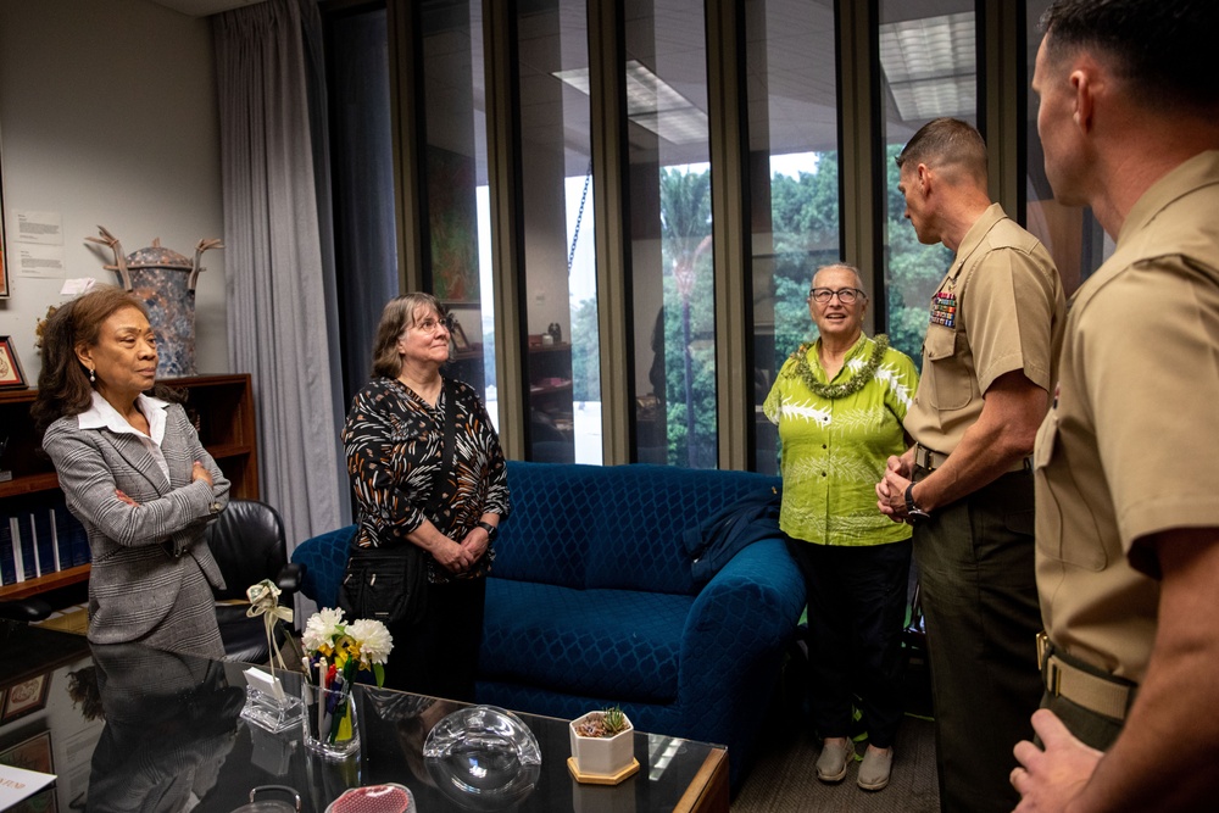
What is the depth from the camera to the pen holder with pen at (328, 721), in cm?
166.5
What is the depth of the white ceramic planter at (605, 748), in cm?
152.4
